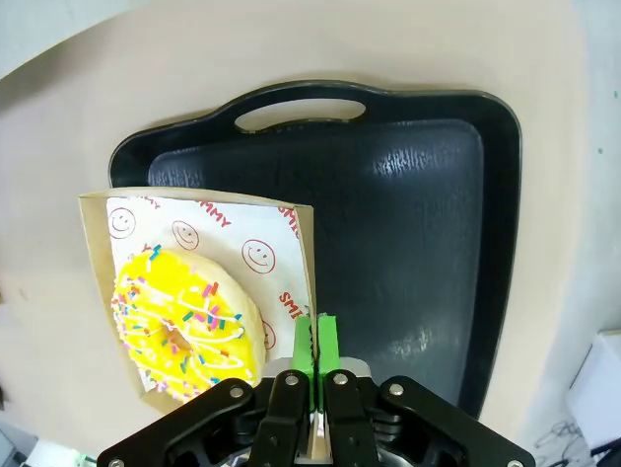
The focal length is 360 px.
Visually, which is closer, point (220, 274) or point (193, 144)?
point (220, 274)

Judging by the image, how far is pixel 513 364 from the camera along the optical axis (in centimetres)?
30.4

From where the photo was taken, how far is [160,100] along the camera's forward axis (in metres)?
0.232

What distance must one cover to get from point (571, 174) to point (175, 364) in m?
0.302

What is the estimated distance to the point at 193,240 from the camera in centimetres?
15.5

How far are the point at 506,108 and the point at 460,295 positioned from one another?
15.1cm

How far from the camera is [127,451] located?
67 millimetres

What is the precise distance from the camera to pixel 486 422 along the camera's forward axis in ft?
1.119

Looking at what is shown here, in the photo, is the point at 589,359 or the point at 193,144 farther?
the point at 589,359

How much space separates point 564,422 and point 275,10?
0.561 metres

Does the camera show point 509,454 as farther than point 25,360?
No

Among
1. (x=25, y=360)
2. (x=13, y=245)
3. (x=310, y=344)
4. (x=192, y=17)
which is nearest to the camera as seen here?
(x=310, y=344)

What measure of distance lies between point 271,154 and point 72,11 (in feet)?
0.696

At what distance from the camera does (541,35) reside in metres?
0.190

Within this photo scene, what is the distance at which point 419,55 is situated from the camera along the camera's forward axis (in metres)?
0.209

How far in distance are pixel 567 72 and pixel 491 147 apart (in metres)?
0.093

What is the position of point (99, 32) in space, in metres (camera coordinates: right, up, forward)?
(-0.163, 0.156, 0.211)

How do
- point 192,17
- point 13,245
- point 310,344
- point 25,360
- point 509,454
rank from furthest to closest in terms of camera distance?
point 25,360 > point 13,245 > point 192,17 > point 310,344 > point 509,454

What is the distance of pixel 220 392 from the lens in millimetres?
95

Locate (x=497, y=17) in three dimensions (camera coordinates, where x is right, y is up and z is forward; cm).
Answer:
(12.7, 14.9, 19.1)

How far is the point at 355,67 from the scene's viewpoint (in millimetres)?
216

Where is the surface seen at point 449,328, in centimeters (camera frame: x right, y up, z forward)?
(11.9, -8.0, 28.3)
